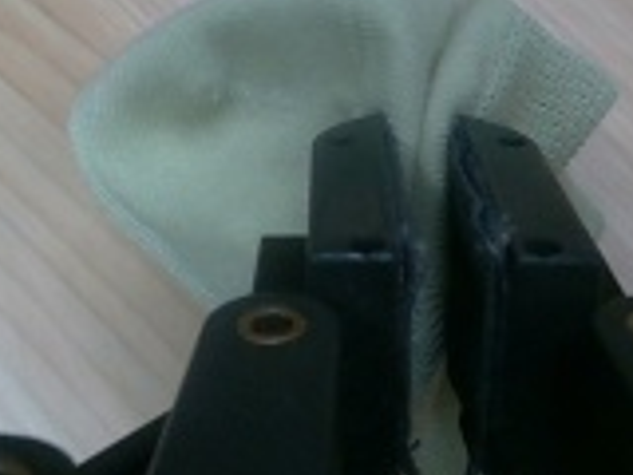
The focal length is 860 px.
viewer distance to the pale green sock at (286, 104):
10 centimetres.
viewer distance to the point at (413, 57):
10 centimetres.
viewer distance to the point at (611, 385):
7 centimetres.
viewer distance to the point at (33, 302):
15 centimetres.
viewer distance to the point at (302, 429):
6 centimetres.
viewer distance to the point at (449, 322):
9 centimetres.
